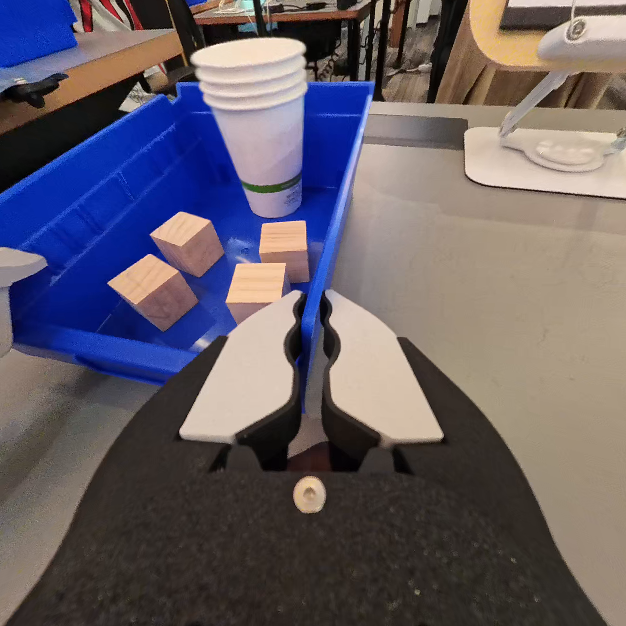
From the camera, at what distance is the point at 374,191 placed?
32.7 cm

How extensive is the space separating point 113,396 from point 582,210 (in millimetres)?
475

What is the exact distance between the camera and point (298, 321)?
0.383ft

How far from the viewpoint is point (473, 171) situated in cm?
33.2

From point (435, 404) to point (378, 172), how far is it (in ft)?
1.17

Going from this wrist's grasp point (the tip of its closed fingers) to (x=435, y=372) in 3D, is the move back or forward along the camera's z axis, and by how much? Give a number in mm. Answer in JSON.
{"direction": "back", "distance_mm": 63}

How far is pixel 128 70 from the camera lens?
444 millimetres

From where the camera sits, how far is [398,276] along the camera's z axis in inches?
9.56

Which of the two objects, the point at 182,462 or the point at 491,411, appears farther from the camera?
the point at 491,411

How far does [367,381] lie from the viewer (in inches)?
3.05

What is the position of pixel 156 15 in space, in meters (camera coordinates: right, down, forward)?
(-0.546, -1.041, 0.918)

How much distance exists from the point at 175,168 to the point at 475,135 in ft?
1.36

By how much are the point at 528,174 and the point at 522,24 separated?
0.524 feet

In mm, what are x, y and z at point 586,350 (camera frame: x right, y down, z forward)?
(198, 27, 190)

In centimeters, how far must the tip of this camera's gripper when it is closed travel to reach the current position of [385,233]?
17.3

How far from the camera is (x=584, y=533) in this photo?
5.25 inches

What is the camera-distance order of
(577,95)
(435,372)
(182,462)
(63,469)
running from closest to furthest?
1. (182,462)
2. (435,372)
3. (63,469)
4. (577,95)

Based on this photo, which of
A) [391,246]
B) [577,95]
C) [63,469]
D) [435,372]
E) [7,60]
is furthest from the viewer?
[577,95]

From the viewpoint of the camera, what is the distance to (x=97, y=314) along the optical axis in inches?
8.70

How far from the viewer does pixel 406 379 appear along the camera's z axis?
7.8 cm

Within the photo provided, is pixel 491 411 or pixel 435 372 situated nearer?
pixel 435 372

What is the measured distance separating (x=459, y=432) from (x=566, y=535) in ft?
0.47

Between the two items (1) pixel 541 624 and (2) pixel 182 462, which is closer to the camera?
(1) pixel 541 624

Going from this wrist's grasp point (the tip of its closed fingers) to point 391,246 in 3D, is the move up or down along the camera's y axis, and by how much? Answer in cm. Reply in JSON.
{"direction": "up", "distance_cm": 5.8}

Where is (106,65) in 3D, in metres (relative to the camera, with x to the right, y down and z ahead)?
(-0.324, -0.388, 0.412)

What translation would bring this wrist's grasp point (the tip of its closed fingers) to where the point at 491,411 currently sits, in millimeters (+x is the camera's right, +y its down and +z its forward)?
(117, 73, 27)

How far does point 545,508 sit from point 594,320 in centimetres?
15.0
